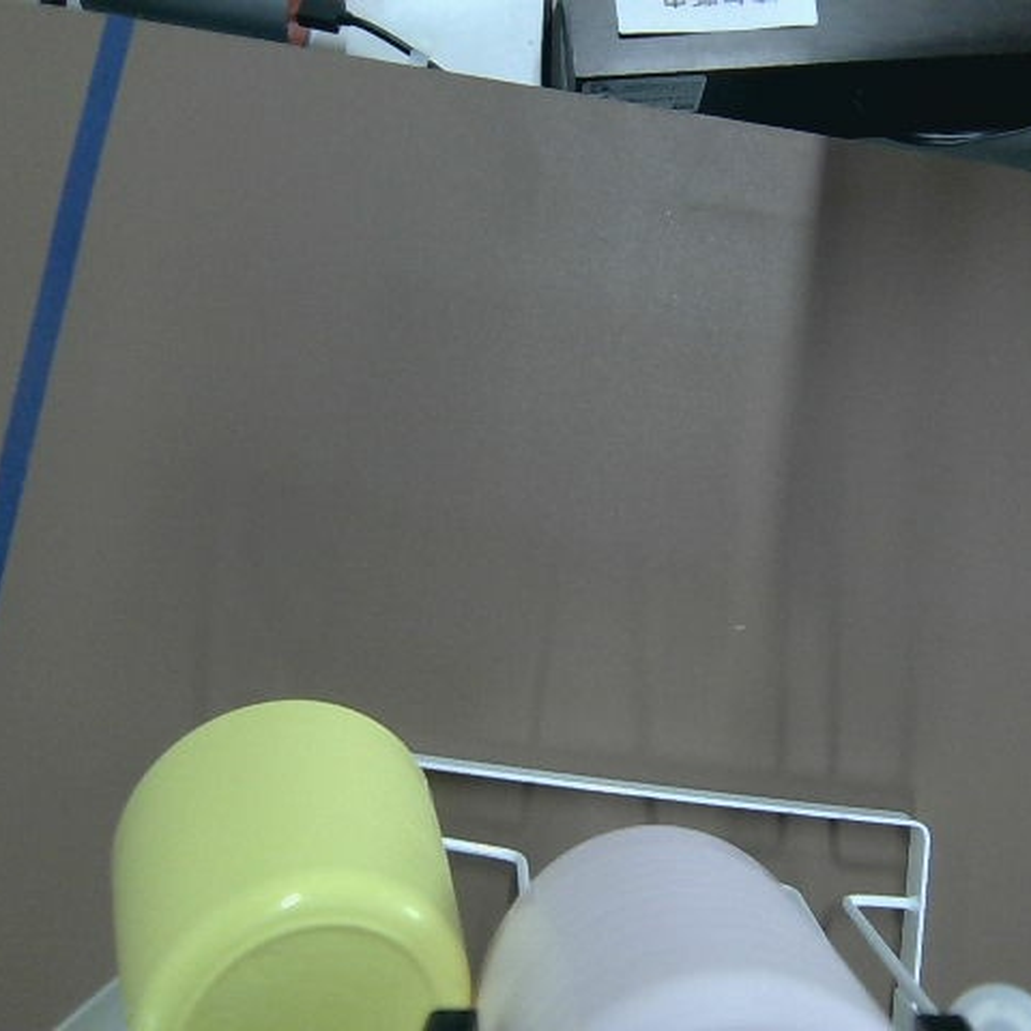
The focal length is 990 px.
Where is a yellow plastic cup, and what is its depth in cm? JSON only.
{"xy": [286, 892], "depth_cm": 17.3}
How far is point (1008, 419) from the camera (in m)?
0.35
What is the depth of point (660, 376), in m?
0.34
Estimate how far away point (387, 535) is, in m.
0.34
